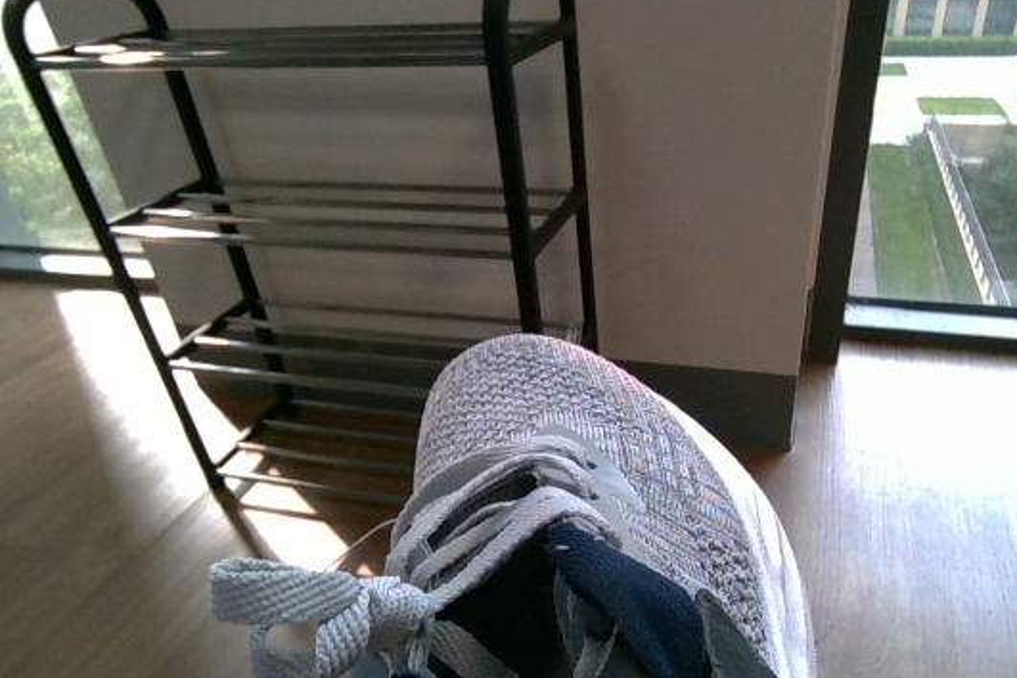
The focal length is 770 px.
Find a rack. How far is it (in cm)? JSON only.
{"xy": [313, 414], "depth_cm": 111.9}
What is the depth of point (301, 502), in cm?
100.6
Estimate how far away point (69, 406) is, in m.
1.20
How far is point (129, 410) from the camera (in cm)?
119.5
